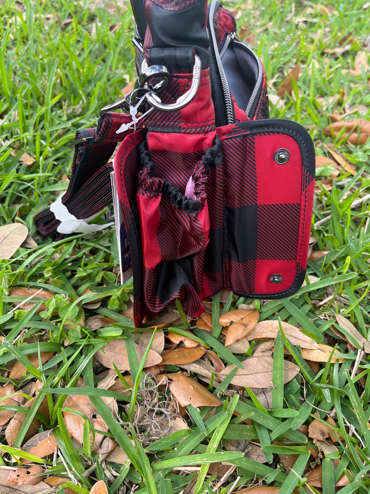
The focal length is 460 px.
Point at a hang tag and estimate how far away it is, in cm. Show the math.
Pixel: (121, 237)
Edges: (113, 161), (126, 280)
Size in the image = sqrt((126 - 113)^2 + (280 - 161)^2) = 120 px
Actual size ≈ 10.5 cm
Depth = focal length * actual size / size in the image = 460 * 10.5 / 120 = 40.2 cm
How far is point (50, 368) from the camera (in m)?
0.415
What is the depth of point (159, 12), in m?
0.336
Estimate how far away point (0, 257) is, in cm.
48.5
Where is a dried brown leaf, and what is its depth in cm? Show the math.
Pixel: (258, 372)
Edges: (217, 374), (299, 369)
Size in the image = sqrt((299 - 217)^2 + (374 - 369)^2) = 82 px
Actual size ≈ 7.3 cm
Depth = focal length * actual size / size in the image = 460 * 7.3 / 82 = 41.0 cm
